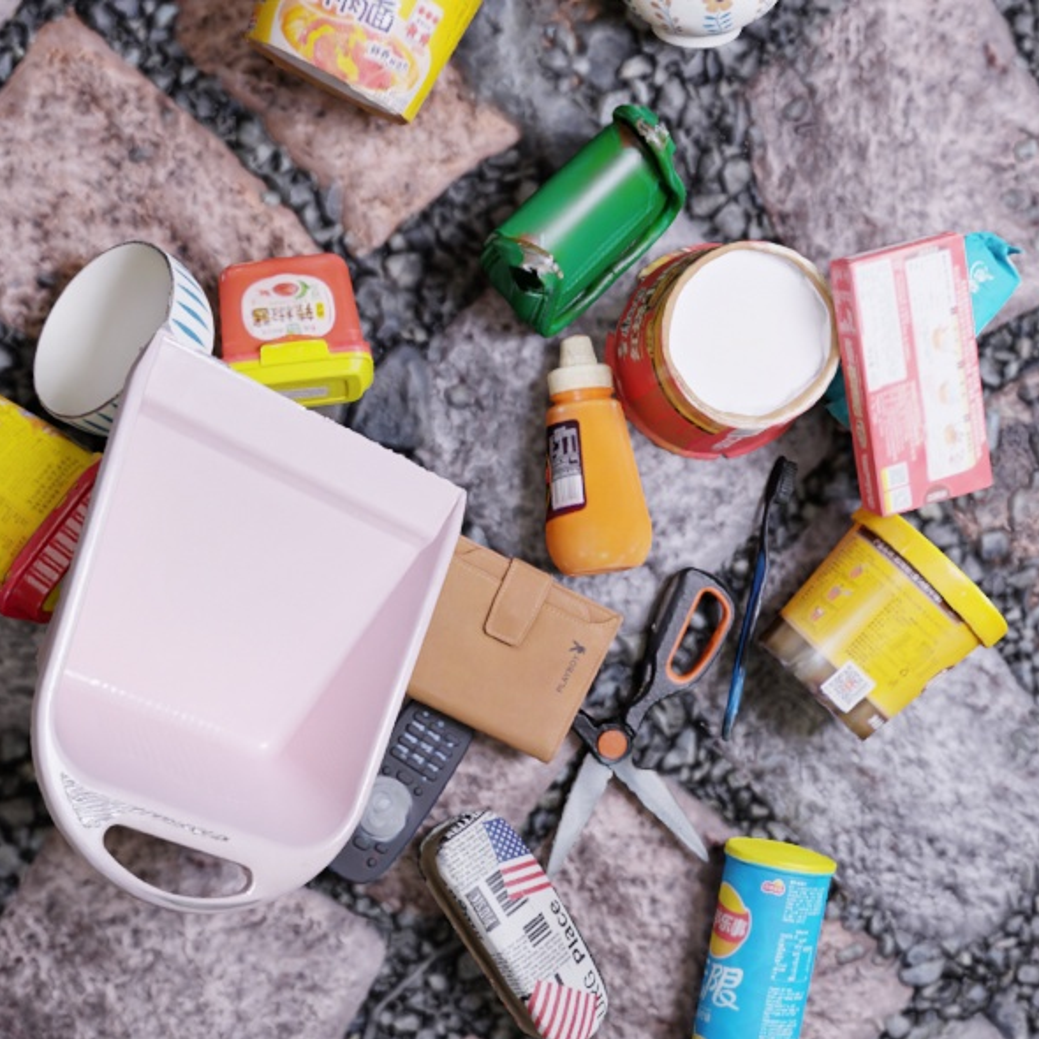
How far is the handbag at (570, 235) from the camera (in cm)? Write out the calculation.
Endpoints: (508, 302), (671, 138)
Physical size ≈ 13.9 cm
Size in pixels = √((671 - 508)² + (302 - 138)²) = 231 px
Focal length ≈ 1620 px
Depth = focal length × physical size / size in pixels = 1620 × 13.9 / 231 = 97.5 cm
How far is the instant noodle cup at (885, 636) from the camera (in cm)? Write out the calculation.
Endpoints: (945, 555), (810, 692)
Physical size ≈ 12.1 cm
Size in pixels = √((945 - 810)² + (692 - 555)²) = 192 px
Depth = focal length × physical size / size in pixels = 1620 × 12.1 / 192 = 102.1 cm
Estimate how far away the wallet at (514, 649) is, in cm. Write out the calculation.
Endpoints: (431, 614), (588, 691)
Physical size ≈ 10.9 cm
Size in pixels = √((588 - 431)² + (691 - 614)²) = 175 px
Depth = focal length × physical size / size in pixels = 1620 × 10.9 / 175 = 100.9 cm
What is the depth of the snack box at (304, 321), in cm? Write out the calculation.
Endpoints: (219, 353), (372, 354)
Physical size ≈ 9.3 cm
Size in pixels = √((372 - 219)² + (354 - 353)²) = 153 px
Depth = focal length × physical size / size in pixels = 1620 × 9.3 / 153 = 98.5 cm
